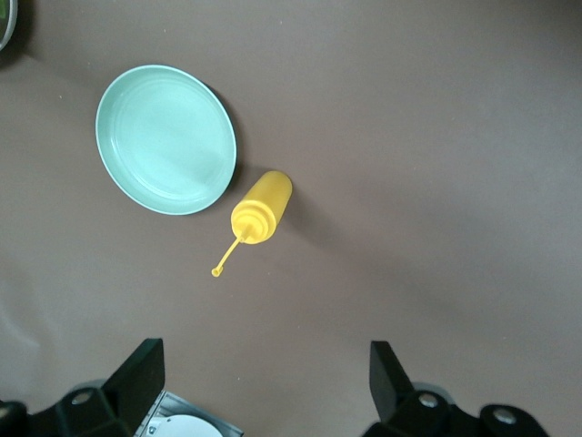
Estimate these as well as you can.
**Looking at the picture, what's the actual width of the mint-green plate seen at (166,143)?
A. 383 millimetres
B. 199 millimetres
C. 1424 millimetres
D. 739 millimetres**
B

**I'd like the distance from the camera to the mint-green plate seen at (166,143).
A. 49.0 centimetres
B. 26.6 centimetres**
A

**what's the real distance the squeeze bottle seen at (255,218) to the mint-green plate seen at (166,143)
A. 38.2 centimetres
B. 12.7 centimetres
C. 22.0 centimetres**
C

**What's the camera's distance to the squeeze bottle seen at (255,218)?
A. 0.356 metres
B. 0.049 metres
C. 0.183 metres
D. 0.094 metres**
A

